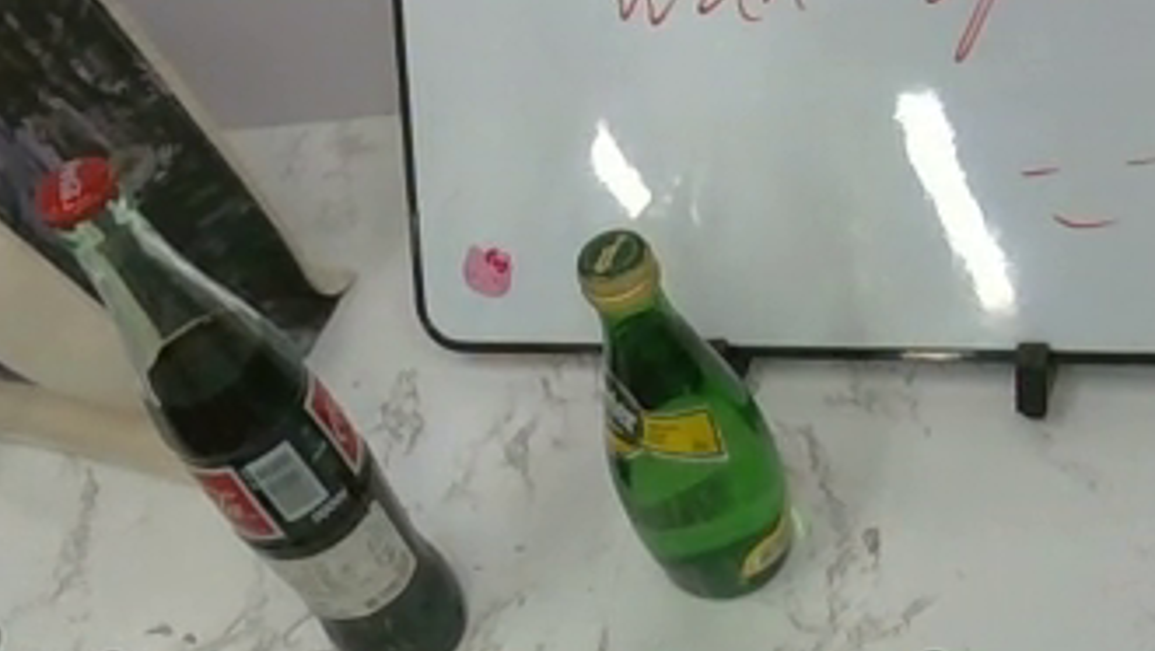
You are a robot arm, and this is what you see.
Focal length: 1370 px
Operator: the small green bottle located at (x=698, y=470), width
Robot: 2.3 inches
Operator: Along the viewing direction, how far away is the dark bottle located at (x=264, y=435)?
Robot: 19.7 inches
